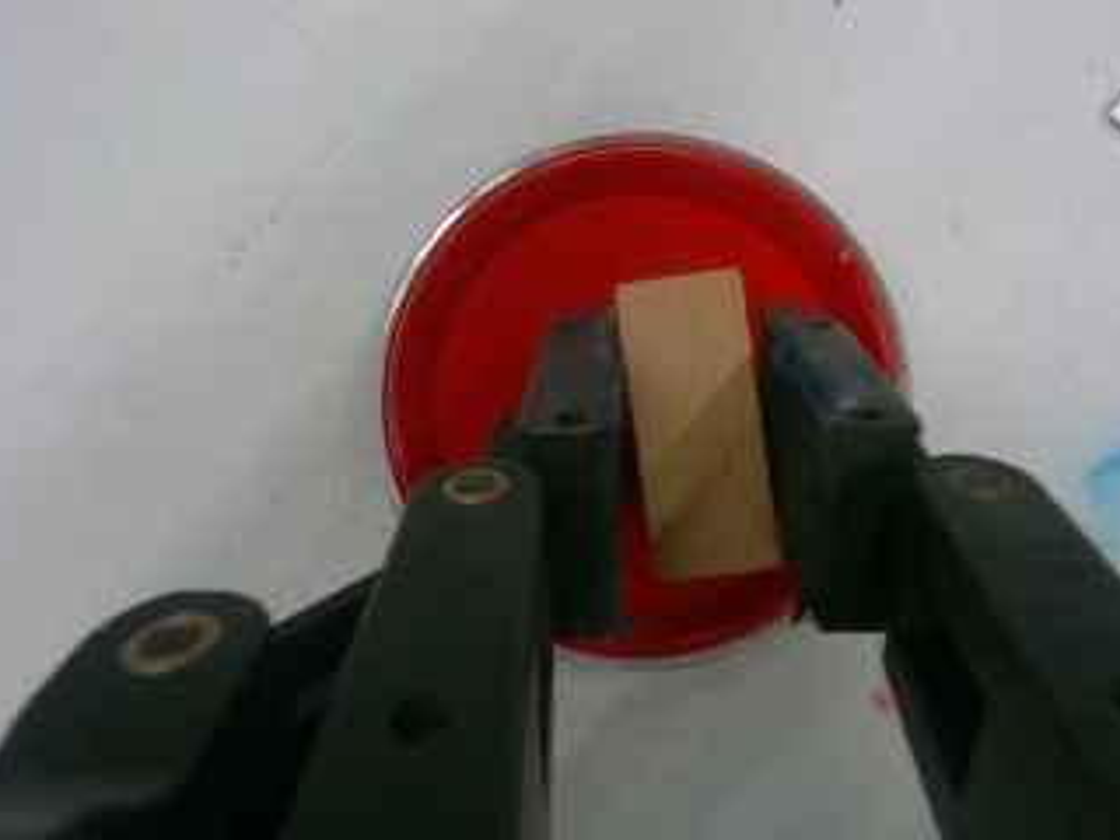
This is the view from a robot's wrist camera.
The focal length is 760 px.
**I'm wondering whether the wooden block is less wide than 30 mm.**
yes

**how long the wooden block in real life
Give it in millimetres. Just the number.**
36

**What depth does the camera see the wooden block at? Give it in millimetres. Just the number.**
89

